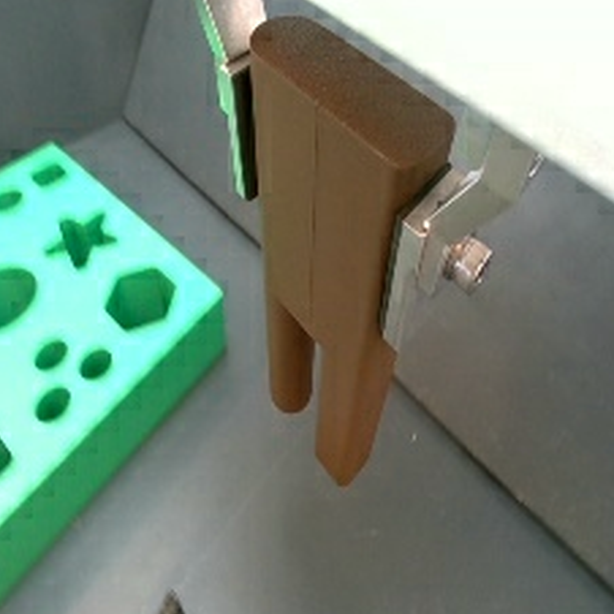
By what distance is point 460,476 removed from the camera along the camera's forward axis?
1.050 ft

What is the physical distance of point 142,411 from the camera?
299 millimetres

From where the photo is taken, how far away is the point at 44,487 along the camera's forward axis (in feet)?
0.807

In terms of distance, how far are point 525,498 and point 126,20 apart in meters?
0.555

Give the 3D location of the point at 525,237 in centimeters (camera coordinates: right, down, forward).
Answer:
(16.2, -3.8, 31.3)

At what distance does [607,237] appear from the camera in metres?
0.289

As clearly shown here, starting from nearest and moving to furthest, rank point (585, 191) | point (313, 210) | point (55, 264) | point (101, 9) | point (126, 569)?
1. point (313, 210)
2. point (126, 569)
3. point (585, 191)
4. point (55, 264)
5. point (101, 9)

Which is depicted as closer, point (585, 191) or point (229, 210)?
point (585, 191)

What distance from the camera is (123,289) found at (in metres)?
0.336

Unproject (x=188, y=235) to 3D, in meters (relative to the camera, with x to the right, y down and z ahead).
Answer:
(-0.120, -0.055, 0.433)

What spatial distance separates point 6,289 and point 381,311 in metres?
0.330

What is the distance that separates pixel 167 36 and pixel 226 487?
404mm

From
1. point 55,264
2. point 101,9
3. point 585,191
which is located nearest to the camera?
point 585,191

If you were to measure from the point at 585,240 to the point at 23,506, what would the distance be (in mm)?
382

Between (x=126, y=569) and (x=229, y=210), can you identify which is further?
(x=229, y=210)

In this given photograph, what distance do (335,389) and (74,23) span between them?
1.552 feet

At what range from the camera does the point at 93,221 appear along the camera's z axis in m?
0.365

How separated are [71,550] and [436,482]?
10.05 inches

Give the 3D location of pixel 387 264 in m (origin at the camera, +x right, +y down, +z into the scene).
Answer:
(0.022, -0.009, 0.119)

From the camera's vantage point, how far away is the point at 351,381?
0.161 meters

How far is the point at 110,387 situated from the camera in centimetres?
27.8

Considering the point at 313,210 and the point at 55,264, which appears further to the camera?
the point at 55,264

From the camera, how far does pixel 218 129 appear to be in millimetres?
457
